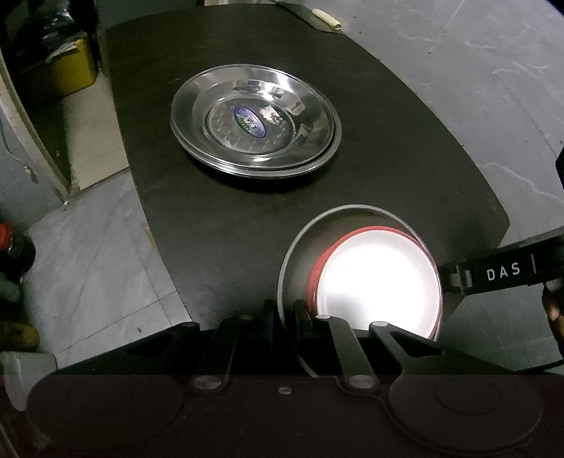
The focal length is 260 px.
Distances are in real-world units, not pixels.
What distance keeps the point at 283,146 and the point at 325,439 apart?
0.779 ft

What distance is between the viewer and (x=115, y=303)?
0.78 m

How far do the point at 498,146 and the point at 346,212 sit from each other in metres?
0.37

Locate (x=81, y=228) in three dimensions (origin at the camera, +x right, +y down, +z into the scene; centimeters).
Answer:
(-83.0, -5.6, 83.7)

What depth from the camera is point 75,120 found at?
3.229 feet

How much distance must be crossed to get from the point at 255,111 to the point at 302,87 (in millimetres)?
62

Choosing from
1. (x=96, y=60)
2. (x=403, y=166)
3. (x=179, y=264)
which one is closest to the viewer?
(x=179, y=264)

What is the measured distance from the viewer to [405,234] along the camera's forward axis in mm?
161

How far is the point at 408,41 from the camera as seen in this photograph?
343mm

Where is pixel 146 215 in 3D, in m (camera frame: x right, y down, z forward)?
(-0.112, -0.021, 0.192)

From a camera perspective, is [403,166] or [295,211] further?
[403,166]

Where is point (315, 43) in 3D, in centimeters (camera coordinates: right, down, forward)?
(5.5, -36.2, 37.8)

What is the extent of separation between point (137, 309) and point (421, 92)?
1.02 m

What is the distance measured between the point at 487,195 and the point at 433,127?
0.14 meters

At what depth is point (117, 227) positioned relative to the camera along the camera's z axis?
2.896ft

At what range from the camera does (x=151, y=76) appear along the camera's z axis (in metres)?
0.25

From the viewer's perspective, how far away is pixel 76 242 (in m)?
0.81

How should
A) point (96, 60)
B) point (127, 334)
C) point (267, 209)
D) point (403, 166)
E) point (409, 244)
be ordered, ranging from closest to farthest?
point (409, 244)
point (267, 209)
point (403, 166)
point (127, 334)
point (96, 60)

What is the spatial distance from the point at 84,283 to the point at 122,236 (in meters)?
0.24

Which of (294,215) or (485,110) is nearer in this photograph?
(294,215)

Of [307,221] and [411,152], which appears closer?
[307,221]

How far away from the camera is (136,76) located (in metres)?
0.25

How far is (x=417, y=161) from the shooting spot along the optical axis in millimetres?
302
